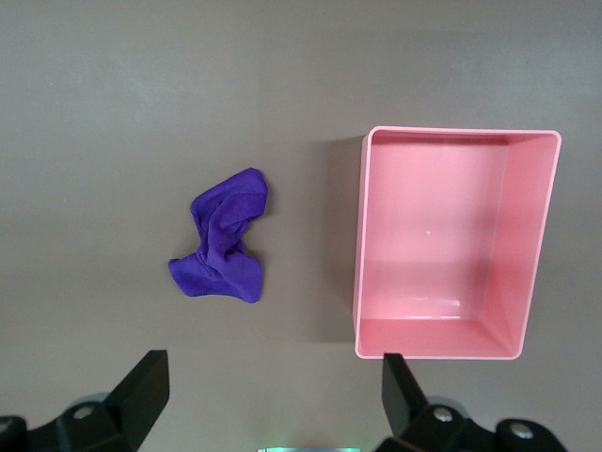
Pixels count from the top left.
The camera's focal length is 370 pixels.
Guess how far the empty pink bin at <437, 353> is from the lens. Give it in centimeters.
52.7 cm, roughly.
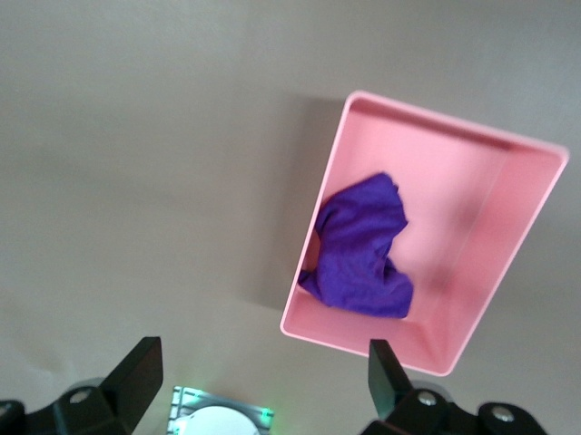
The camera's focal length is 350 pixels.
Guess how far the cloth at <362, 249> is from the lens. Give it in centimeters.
47.6 cm, roughly.
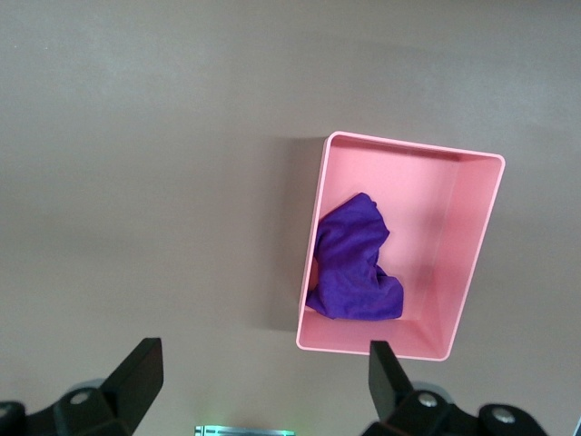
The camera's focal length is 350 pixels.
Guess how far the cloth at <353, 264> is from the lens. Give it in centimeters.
54.8 cm, roughly.
